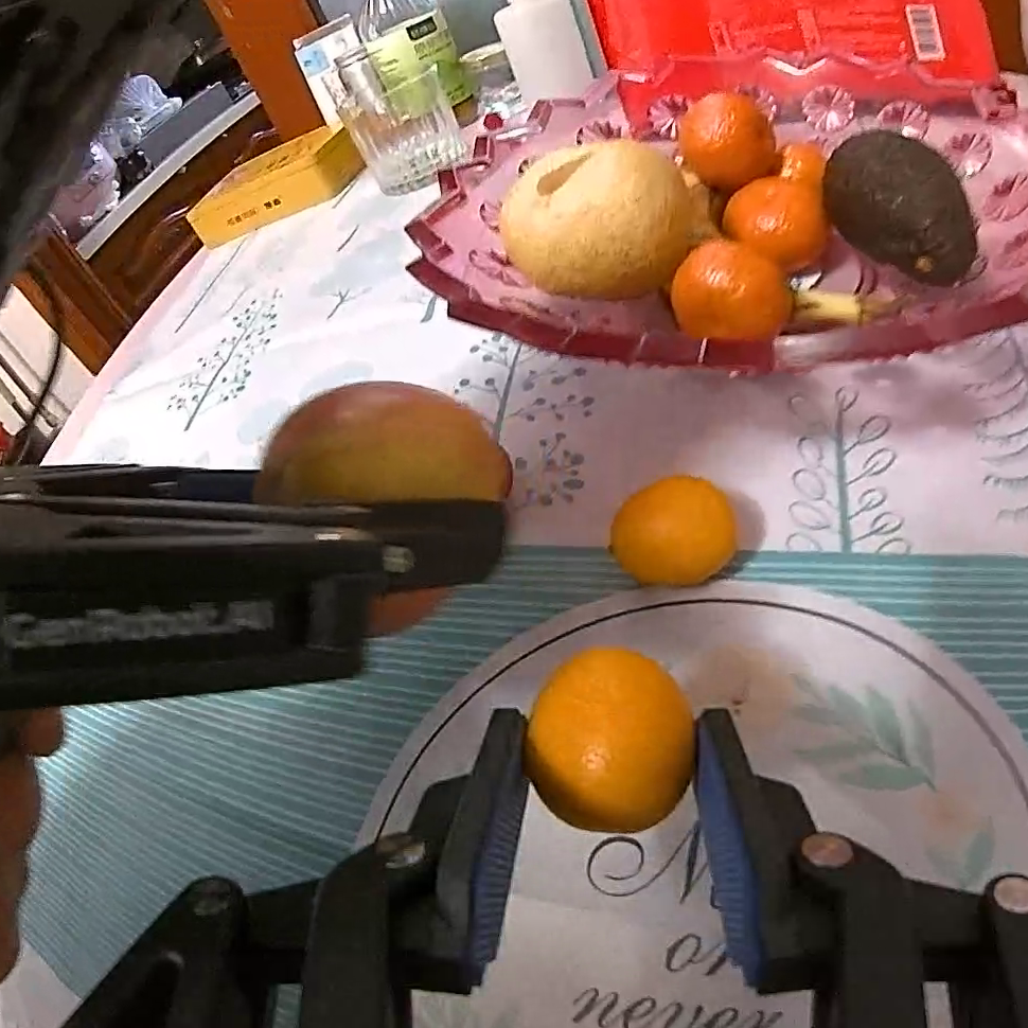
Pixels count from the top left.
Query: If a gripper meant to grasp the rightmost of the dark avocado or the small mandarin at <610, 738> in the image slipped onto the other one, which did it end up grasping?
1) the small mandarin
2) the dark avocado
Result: 1) the small mandarin
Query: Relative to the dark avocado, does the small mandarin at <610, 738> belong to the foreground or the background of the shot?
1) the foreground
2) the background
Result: 1) the foreground
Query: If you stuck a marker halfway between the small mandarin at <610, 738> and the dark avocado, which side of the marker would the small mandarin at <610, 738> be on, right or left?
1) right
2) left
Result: 2) left
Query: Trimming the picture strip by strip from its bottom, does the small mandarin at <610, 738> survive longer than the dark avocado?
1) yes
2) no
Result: 2) no
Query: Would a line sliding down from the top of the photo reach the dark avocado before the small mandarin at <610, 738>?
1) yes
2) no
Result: 1) yes
